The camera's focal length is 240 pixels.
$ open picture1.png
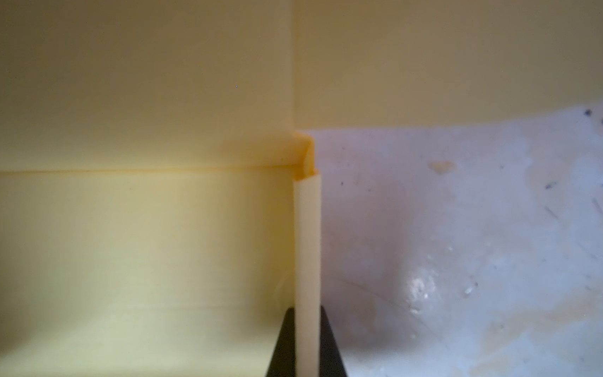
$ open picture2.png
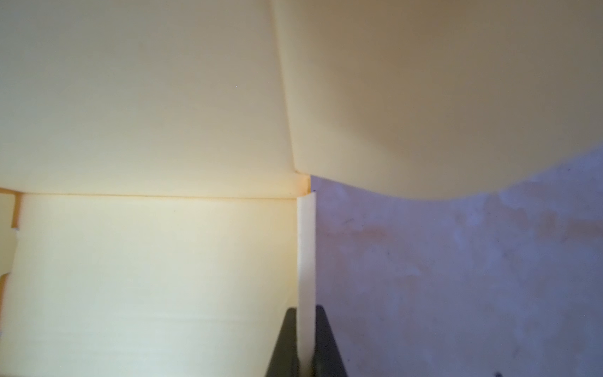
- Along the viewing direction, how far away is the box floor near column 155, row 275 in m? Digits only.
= 0.116
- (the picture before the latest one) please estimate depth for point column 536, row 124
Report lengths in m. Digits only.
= 0.076
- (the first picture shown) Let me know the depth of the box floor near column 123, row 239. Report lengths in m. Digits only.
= 0.092
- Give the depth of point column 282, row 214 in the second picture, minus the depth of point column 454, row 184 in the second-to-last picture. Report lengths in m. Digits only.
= 0.032
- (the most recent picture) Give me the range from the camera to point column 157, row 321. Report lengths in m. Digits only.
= 0.113
